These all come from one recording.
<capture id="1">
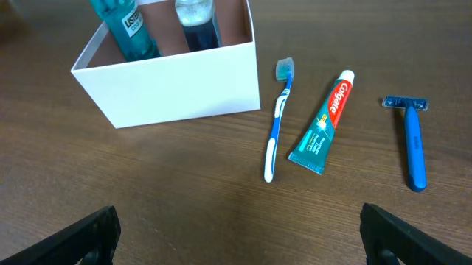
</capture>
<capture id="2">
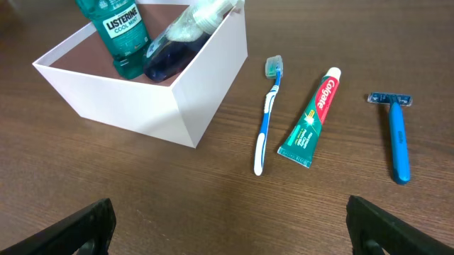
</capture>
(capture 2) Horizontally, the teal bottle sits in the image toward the left.
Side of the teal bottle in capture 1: left.
